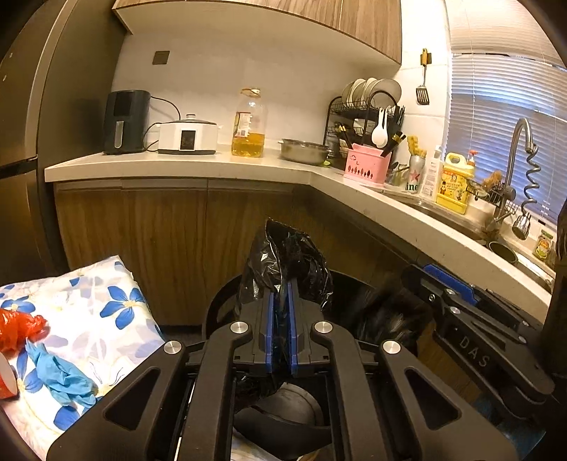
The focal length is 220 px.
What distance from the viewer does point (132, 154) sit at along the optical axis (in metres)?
0.71

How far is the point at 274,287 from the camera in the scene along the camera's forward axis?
113 mm

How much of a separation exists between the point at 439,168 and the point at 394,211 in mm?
561

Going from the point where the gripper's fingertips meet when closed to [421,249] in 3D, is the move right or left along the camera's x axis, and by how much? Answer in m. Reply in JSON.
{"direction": "right", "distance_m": 0.237}

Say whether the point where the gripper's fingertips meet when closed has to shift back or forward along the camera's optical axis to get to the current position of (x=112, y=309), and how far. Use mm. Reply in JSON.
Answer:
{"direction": "forward", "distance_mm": 110}

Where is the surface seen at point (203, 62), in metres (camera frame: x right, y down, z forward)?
(-0.419, -0.910, 0.859)

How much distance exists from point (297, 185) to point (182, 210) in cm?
39.3

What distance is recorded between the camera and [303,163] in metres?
1.05

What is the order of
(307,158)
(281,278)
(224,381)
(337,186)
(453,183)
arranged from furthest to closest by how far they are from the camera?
(307,158)
(453,183)
(337,186)
(281,278)
(224,381)

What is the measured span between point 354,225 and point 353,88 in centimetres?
84.5

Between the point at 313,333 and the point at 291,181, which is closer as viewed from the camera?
the point at 313,333

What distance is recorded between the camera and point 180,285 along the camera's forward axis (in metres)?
0.75

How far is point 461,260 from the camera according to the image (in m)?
0.24

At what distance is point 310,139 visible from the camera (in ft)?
4.08

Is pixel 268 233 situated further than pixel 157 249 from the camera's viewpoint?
No

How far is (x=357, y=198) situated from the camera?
0.49m

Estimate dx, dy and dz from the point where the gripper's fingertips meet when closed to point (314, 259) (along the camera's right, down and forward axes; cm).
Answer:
(2.1, -1.8, 0.6)

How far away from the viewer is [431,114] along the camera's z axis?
2.441 feet

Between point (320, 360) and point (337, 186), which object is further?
point (337, 186)

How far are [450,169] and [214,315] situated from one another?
2.976ft

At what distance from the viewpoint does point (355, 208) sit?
1.622ft

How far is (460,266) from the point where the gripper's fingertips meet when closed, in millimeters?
287

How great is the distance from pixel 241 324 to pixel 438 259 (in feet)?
1.09

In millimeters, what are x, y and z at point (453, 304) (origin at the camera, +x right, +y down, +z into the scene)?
(96, 40, 90)

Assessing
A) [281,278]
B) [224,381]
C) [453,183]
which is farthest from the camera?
[453,183]

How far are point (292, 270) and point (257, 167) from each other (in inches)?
22.83

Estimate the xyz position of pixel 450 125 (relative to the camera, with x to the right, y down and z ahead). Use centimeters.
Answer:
(77.1, -48.8, 69.1)
